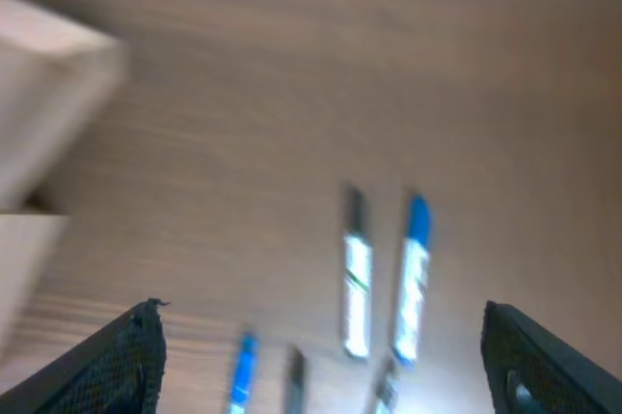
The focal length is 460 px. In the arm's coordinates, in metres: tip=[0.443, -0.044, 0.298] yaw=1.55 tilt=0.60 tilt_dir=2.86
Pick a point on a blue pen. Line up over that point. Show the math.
Blue pen: pixel (243, 372)
Spot straight below the gripper: (266, 250)
Gap right in the picture ≈ -0.017 m
Gap up in the picture ≈ -0.099 m
Picture right, in the arm's axes = (cos(yaw), sin(yaw)) = (cos(1.55), sin(1.55)) = (0.021, 1.000)
Picture up, in the arm's axes = (-sin(yaw), cos(yaw)) = (-1.000, 0.021)
Move = gap right × picture right + gap up × picture up = -0.017 × (0.021, 1.000) + (-0.099) × (-1.000, 0.021) = (0.099, -0.019) m
Target = tip + move = (0.443, -0.044) + (0.099, -0.019) = (0.542, -0.063) m
Length of the move = √(0.099² + (-0.019)²) = 0.101 m
Lined up before the move (within 0.02 m)? 0.101 ≥ 0.02, so no
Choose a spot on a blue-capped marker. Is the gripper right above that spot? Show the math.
Blue-capped marker: pixel (417, 245)
Spot straight below the gripper: (266, 250)
Gap right in the picture ≈ 0.135 m
Gap up in the picture ≈ 0.005 m
Picture right, in the arm's axes = (cos(yaw), sin(yaw)) = (cos(1.55), sin(1.55)) = (0.021, 1.000)
Picture up, in the arm's axes = (-sin(yaw), cos(yaw)) = (-1.000, 0.021)
Move = gap right × picture right + gap up × picture up = 0.135 × (0.021, 1.000) + 0.005 × (-1.000, 0.021) = (-0.002, 0.135) m
Target = tip + move = (0.443, -0.044) + (-0.002, 0.135) = (0.441, 0.091) m
Length of the move = √((-0.002)² + 0.135²) = 0.135 m
Lined up (within 0.02 m)? 0.135 ≥ 0.02, so no
